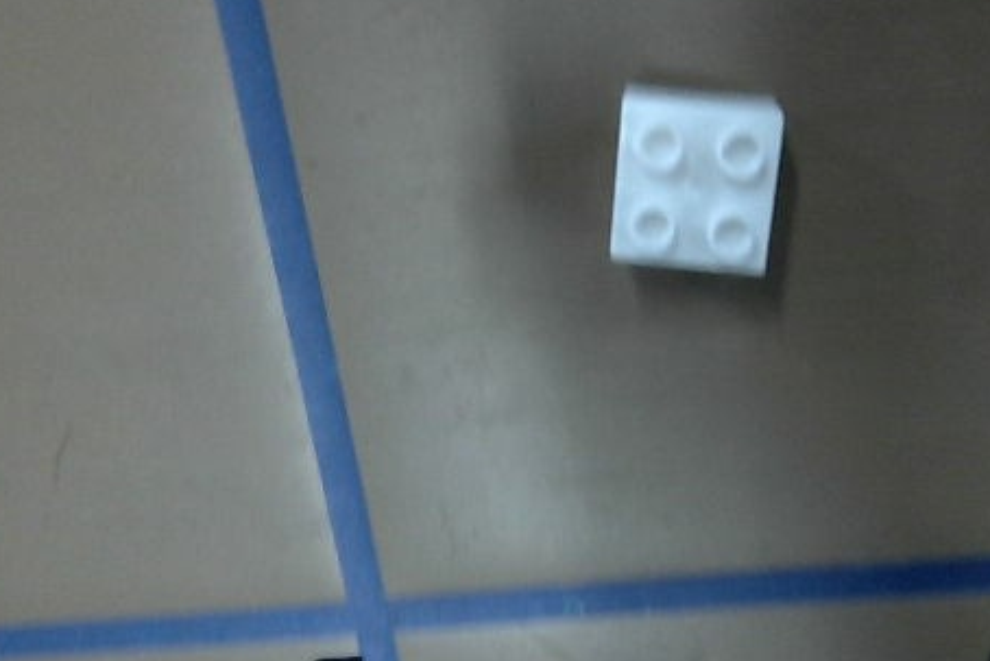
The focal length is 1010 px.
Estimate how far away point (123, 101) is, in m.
0.224
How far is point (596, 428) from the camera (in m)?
0.243
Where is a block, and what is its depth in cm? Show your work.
Position in the image: (696, 151)
Edges: (618, 173), (774, 187)
Size in pixels = sqrt((774 - 618)^2 + (187 - 173)^2) = 157 px
True size: about 3.2 cm
Distance from the camera = focal length * true size / size in pixels = 1010 * 3.2 / 157 = 20.6 cm
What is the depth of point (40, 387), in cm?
24.8
